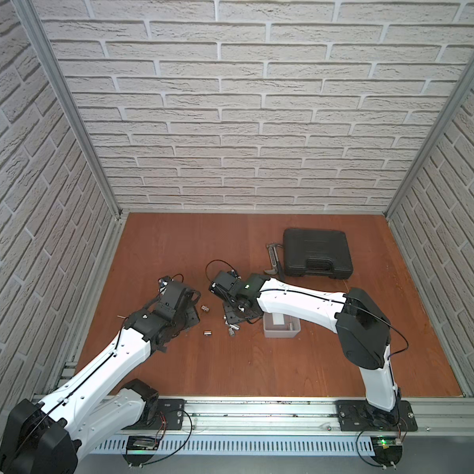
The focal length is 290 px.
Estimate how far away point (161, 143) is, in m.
1.02
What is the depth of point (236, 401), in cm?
78.8
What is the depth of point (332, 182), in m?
1.15
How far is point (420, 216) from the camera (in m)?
1.07
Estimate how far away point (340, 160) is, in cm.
107.9
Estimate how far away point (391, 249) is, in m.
1.13
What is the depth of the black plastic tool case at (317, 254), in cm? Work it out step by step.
True size ≈ 24.1 cm
Edge pixels: (283, 251), (351, 256)
Apparent size = √((351 - 283)² + (256 - 251)²) = 68 px
Distance from the camera = focal length × true size / apparent size = 290 × 24.1 / 68 = 102.8 cm
